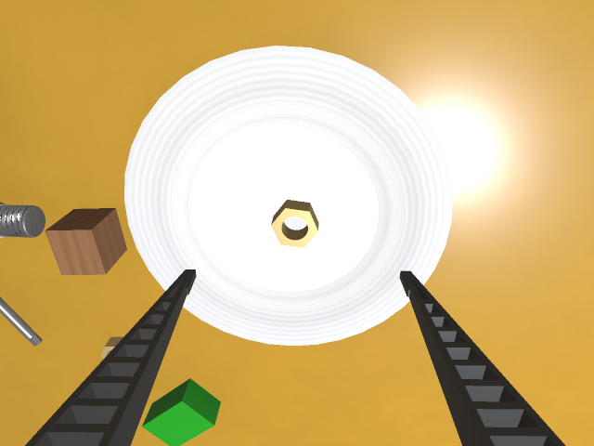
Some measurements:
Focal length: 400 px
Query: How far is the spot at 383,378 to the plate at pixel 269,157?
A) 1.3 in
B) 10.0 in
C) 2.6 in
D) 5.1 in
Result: B
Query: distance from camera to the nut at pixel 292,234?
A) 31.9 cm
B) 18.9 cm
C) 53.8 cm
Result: A
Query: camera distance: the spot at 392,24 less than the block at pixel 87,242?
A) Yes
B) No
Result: A
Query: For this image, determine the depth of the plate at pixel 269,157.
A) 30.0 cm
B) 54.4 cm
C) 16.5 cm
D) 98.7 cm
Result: A
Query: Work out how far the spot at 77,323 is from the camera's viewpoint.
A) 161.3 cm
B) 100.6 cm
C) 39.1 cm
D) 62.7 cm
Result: C
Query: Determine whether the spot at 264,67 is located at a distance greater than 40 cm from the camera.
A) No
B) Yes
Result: A
